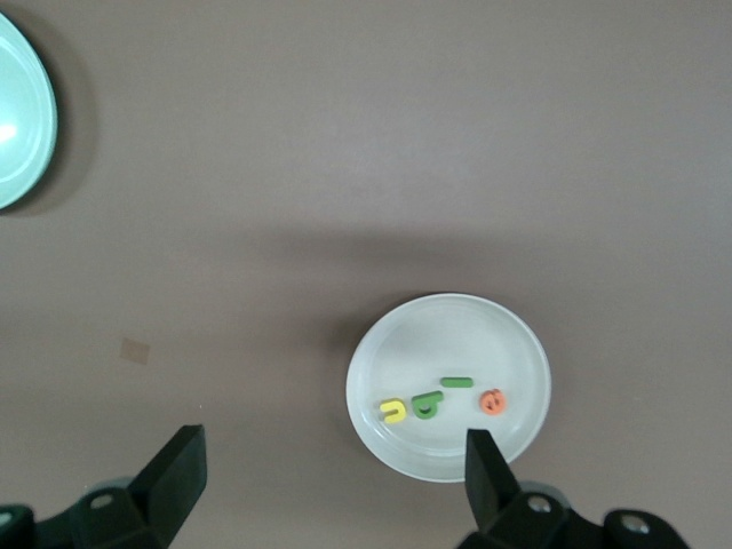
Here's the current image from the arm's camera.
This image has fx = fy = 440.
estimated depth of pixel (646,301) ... 43.3 centimeters
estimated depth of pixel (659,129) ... 40.4 centimeters
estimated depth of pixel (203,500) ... 49.6 centimeters
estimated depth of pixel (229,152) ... 42.6 centimeters
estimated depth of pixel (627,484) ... 46.8 centimeters
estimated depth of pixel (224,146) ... 42.5 centimeters
